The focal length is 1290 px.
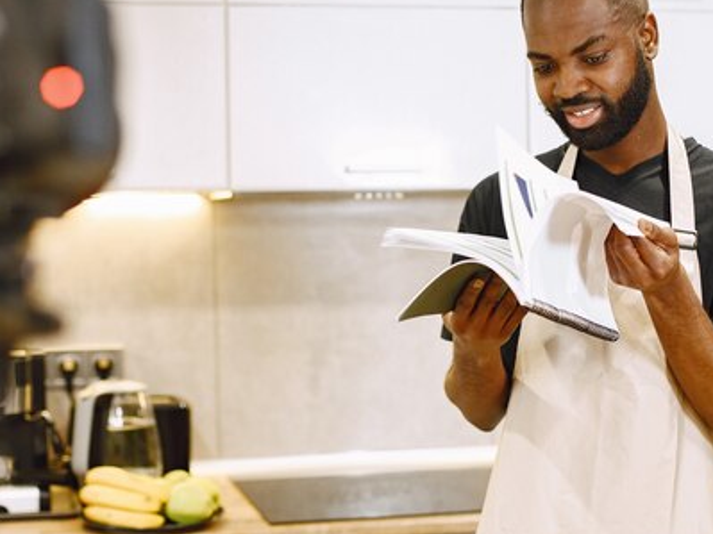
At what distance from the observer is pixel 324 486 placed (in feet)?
8.50

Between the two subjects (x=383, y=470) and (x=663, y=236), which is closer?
(x=663, y=236)

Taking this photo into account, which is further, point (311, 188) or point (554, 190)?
point (311, 188)

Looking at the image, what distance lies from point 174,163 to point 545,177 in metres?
1.17

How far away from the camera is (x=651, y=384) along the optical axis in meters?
1.54

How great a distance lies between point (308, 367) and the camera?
2.85 m

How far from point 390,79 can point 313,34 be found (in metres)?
0.17

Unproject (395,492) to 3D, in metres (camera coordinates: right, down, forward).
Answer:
(0.08, 0.44, 2.50)

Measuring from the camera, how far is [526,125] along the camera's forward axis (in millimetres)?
2554

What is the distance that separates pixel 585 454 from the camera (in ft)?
5.09

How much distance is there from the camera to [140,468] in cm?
243

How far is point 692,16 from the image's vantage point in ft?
8.58

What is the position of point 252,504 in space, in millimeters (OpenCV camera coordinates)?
(-193, 443, 2414)

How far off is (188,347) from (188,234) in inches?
9.5

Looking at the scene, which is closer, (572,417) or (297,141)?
(572,417)

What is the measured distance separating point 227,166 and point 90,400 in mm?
511

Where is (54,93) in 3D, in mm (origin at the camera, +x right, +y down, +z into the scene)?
(-69, -40, 297)

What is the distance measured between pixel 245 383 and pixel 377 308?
13.2 inches

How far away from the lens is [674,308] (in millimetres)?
1408

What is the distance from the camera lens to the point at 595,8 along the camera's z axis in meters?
1.50

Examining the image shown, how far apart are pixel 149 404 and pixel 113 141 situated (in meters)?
2.26
